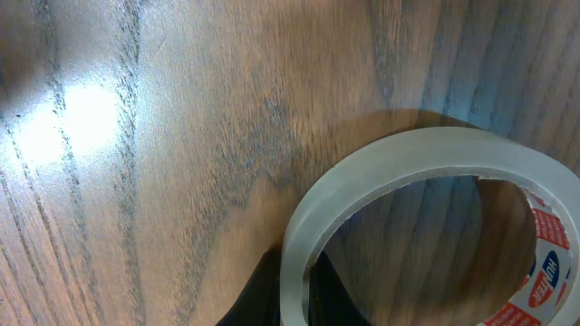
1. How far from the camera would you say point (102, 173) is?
approximately 8.0 centimeters
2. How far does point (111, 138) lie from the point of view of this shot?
approximately 7.7 centimeters
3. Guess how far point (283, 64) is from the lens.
approximately 7.3 centimeters
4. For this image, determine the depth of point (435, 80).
approximately 7.8 centimeters
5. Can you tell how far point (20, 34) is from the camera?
approximately 6.6 centimeters
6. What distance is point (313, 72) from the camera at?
approximately 7.5 centimeters
